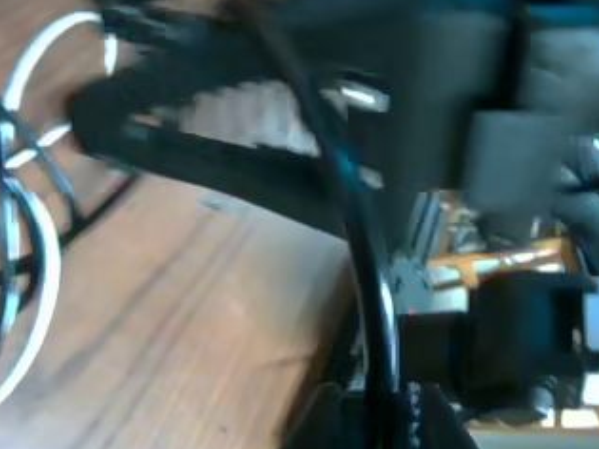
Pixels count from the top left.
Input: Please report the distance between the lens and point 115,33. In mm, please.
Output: 176 millimetres
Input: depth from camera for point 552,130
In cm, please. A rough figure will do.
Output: 12 centimetres
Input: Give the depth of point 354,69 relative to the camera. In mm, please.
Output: 115 millimetres
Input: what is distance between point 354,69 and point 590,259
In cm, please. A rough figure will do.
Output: 194 centimetres
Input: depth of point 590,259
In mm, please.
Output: 1825 millimetres
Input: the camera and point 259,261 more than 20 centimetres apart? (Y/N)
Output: Y
